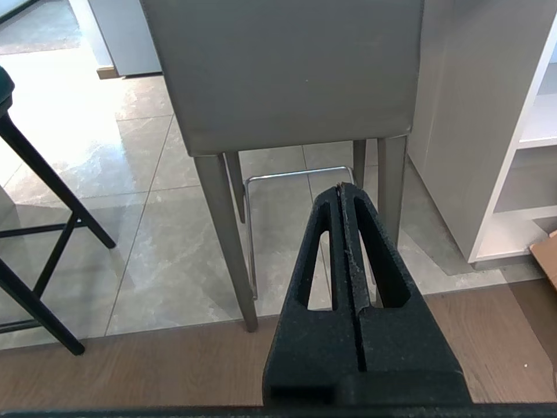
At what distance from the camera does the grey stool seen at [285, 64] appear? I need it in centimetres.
52.1 centimetres.
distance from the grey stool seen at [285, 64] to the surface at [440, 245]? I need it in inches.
30.9 inches.
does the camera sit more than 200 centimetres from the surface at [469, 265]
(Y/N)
N.
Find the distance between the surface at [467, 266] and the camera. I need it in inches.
39.4 inches.
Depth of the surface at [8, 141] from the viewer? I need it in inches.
35.0 inches.
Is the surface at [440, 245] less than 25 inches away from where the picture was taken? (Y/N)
N.
